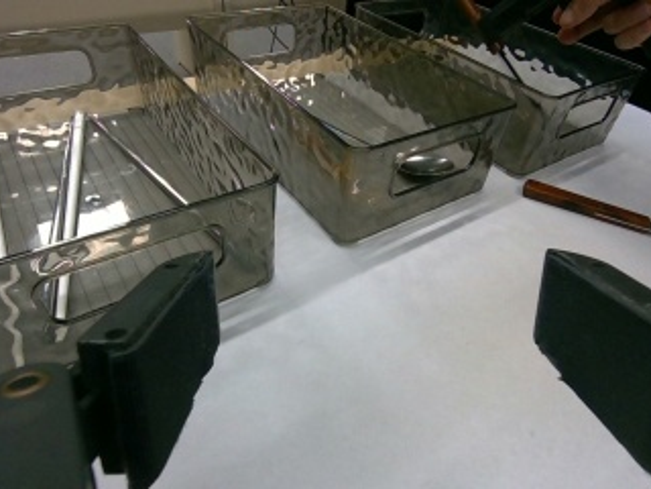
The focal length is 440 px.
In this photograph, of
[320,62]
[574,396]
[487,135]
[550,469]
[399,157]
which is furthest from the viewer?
[320,62]

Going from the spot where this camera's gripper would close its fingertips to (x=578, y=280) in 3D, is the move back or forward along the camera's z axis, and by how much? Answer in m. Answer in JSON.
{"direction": "back", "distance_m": 0.029}

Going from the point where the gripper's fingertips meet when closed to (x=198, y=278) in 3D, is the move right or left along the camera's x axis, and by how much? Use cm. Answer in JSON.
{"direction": "left", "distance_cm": 4.0}

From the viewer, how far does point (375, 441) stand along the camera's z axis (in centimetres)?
20.7

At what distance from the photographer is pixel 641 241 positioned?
33.1 centimetres

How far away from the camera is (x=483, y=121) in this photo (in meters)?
0.300

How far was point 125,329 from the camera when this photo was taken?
6.9 centimetres

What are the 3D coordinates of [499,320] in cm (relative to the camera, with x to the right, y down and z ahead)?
(10.7, 4.7, 26.5)

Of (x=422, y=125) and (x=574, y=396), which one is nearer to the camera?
(x=574, y=396)

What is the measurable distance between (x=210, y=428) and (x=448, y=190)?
231 mm

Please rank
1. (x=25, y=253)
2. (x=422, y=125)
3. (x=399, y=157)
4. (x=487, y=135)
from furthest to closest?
(x=422, y=125) → (x=487, y=135) → (x=399, y=157) → (x=25, y=253)

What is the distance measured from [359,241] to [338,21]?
27.2cm

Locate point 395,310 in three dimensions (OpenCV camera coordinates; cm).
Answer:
(4.3, 4.0, 26.6)

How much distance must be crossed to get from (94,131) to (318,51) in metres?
0.248

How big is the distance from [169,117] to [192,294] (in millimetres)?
304

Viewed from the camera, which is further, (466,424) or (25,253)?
(466,424)

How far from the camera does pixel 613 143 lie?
1.473 ft

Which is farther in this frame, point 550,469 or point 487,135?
point 487,135

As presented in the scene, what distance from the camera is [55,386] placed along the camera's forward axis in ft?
0.204

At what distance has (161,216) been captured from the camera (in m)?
0.198

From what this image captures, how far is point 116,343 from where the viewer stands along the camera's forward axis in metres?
0.065

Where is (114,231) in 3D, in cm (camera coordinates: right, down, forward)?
(-8.9, -0.6, 18.9)

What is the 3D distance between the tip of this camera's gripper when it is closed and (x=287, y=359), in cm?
14.0

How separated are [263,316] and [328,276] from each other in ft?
0.169

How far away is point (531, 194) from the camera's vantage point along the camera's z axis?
1.179ft

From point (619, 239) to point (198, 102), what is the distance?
0.325m

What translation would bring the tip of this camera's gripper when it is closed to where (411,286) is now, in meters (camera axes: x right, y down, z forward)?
(0.042, 0.019, 0.169)
